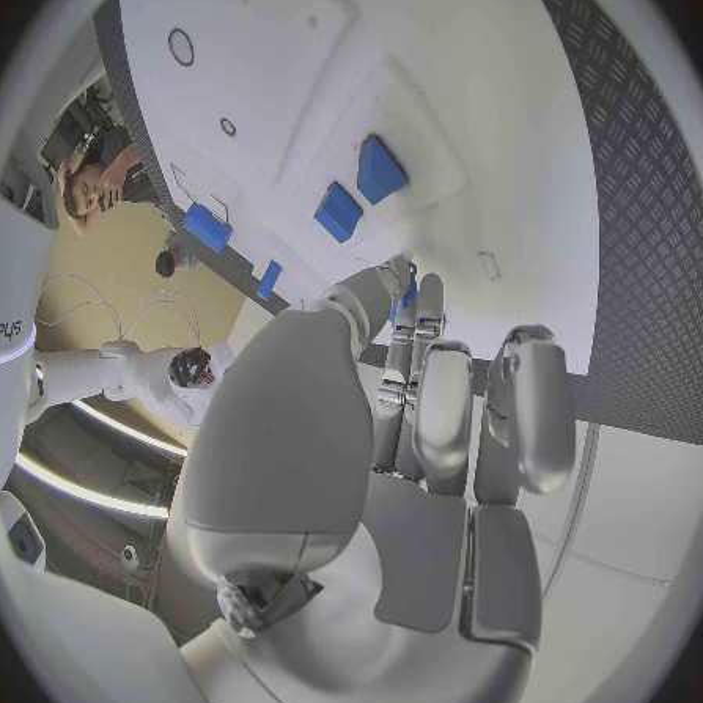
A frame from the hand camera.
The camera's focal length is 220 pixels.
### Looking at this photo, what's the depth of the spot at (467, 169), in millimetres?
~69 mm.

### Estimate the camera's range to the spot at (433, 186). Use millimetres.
~80 mm.

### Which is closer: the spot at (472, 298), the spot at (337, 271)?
The spot at (472, 298).

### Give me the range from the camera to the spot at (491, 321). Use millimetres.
~135 mm.

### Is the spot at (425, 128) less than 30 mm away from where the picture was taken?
No.

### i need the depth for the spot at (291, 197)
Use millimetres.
~138 mm.

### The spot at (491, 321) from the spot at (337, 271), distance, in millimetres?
~135 mm.

